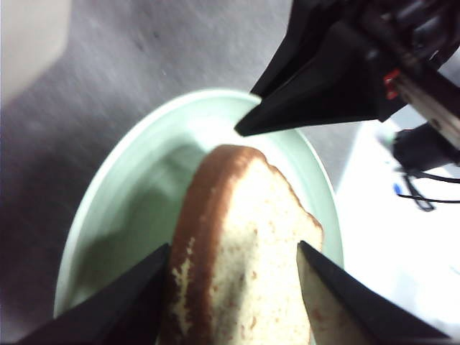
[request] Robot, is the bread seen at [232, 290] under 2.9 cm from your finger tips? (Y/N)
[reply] Y.
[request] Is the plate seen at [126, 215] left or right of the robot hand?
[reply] Hmm, left.
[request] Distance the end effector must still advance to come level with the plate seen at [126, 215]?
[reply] Around 2.1 cm forward.
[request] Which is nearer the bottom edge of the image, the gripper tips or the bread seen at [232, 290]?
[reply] The bread seen at [232, 290] is nearer the bottom of the image than the gripper tips.
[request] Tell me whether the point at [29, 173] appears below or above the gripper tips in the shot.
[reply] The point at [29, 173] appears above the gripper tips in the shot.
